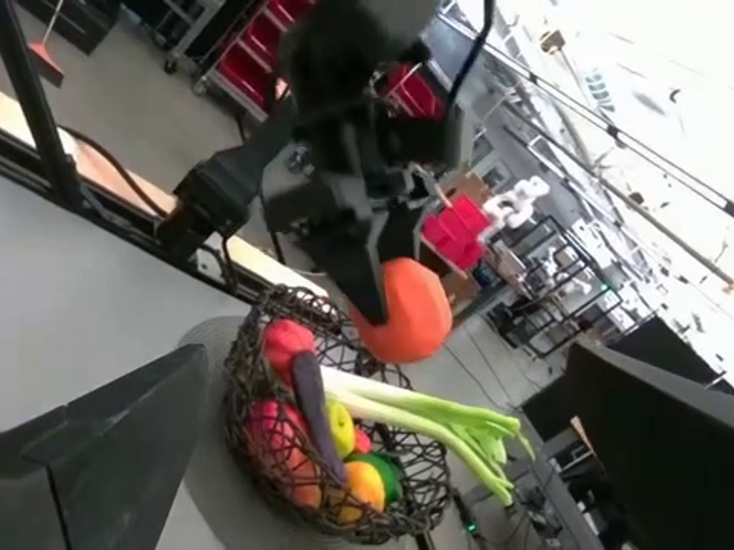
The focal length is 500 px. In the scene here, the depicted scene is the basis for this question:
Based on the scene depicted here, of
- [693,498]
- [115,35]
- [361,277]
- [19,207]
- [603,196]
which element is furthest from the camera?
[603,196]

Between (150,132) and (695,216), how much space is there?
15.168ft

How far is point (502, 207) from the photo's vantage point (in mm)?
3510

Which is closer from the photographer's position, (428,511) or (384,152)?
(384,152)

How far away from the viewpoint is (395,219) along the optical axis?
1.276 ft

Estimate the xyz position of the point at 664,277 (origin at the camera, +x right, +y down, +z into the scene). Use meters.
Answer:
(2.867, 0.023, 4.925)

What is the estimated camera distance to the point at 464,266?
10.878ft

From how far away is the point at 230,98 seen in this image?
406.6cm

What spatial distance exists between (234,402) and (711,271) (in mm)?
5281

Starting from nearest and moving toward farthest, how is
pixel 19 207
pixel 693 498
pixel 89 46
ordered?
1. pixel 693 498
2. pixel 19 207
3. pixel 89 46

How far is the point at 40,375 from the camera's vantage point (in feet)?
1.234

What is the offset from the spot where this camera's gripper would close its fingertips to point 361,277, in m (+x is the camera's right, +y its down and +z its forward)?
(-0.008, -0.017, 0.205)

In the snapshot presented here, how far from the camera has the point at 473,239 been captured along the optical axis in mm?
3204

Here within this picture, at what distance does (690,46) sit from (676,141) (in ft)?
2.917

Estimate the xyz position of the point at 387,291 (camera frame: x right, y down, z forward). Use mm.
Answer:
(13, 11, 331)

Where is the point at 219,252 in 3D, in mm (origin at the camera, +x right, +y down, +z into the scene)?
(-206, -31, 677)

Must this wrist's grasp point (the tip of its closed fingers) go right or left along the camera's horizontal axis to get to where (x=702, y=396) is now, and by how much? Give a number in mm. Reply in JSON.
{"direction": "right", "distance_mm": 48}

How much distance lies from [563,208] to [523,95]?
1.246 metres

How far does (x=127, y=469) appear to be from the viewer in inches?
2.85

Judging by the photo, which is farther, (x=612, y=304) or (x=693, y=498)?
(x=612, y=304)

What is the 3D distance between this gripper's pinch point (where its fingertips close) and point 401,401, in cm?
53.5

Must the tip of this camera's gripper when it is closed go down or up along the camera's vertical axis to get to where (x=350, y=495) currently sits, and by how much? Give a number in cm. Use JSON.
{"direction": "down", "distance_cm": 17.5}

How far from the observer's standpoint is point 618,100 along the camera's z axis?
4.668 metres

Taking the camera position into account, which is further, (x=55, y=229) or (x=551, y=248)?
(x=551, y=248)

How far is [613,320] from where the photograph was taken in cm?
517.9

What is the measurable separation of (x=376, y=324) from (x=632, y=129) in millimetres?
5245

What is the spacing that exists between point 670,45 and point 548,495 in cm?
347.7
